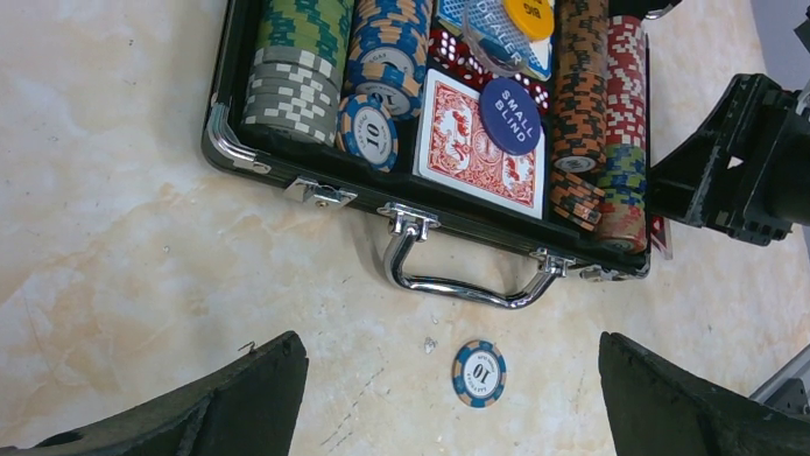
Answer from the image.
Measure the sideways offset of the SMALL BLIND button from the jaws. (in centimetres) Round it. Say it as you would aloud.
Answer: right: three centimetres
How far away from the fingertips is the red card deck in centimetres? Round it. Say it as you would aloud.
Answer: seventeen centimetres
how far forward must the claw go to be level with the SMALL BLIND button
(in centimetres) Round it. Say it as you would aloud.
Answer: nineteen centimetres
